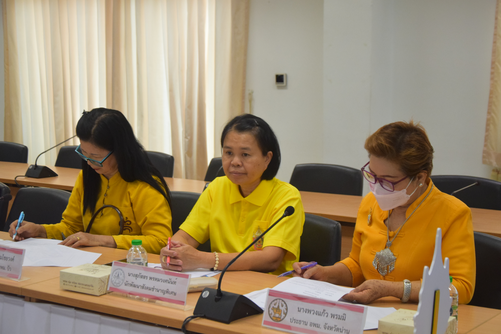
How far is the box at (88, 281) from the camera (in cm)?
275.3
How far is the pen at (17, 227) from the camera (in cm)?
362.8
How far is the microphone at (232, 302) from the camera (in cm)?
256.0
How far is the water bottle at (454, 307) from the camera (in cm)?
239.0
